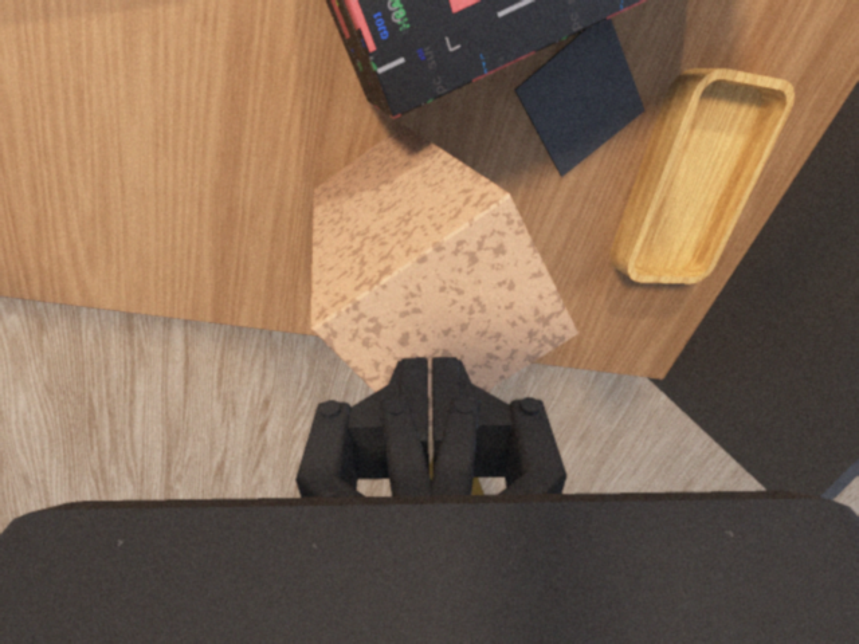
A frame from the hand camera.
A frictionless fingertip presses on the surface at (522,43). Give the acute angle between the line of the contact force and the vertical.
0 degrees

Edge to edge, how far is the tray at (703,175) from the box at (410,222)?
0.15 meters

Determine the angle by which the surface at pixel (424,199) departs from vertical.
0 degrees

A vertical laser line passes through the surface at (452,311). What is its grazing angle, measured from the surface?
90 degrees

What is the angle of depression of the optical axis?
57 degrees

